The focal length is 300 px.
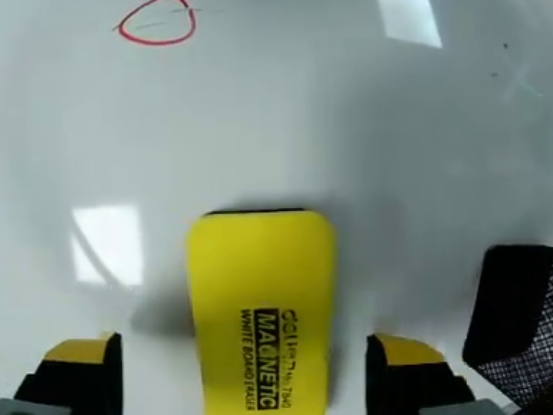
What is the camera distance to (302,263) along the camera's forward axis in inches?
3.90

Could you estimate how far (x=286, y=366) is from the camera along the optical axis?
99 mm

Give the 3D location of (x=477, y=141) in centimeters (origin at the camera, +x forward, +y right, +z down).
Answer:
(13.3, 10.8, -3.4)

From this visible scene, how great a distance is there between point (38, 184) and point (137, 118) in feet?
0.20

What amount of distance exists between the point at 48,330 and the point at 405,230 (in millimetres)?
186

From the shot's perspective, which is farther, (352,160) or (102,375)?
(352,160)

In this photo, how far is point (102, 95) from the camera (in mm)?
114

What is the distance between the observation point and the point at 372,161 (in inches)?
5.01

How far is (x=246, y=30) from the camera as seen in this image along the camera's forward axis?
0.393ft

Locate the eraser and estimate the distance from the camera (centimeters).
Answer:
[259, 289], 9.8 centimeters

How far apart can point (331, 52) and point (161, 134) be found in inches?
3.30

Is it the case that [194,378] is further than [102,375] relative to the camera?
Yes

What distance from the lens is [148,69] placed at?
0.12 meters

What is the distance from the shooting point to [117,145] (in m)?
0.12

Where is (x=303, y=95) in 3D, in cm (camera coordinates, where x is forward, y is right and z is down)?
(12.3, 1.2, -4.8)

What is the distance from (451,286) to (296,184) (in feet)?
0.32

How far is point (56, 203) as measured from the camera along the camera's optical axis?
0.11 meters
